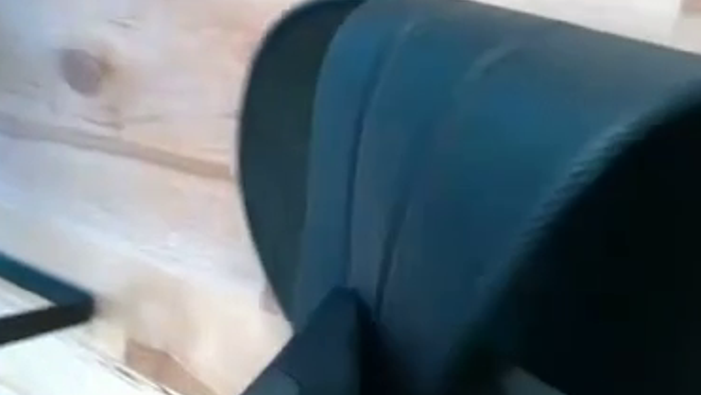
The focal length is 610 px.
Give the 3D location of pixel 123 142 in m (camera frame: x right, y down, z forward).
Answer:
(-0.086, -0.021, 0.229)

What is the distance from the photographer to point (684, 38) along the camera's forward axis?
13.6 cm

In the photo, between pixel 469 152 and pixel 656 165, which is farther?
pixel 656 165

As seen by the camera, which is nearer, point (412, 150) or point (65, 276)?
point (412, 150)

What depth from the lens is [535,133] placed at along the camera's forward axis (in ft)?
0.255

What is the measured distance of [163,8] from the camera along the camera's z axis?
21.3 cm

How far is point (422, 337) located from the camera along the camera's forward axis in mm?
81

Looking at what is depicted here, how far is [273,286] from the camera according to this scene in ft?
0.588

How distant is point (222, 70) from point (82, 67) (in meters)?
0.074

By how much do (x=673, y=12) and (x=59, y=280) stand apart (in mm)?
241

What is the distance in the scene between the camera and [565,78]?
8.2cm

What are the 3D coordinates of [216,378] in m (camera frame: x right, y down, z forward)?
(-0.048, 0.064, 0.214)

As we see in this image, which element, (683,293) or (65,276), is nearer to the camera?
(683,293)

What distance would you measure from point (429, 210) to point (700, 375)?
0.071 meters

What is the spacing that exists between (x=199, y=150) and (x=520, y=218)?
6.13 inches

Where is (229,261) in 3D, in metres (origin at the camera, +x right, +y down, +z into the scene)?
(-0.041, 0.022, 0.207)

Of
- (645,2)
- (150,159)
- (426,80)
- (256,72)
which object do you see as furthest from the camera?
(150,159)

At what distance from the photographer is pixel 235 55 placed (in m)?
0.199

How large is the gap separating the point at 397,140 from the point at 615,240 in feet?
0.163

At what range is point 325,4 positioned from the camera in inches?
6.74

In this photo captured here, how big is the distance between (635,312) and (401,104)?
0.062 metres

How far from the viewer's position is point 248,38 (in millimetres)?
195

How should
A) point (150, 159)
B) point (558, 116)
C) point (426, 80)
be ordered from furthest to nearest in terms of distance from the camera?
1. point (150, 159)
2. point (426, 80)
3. point (558, 116)
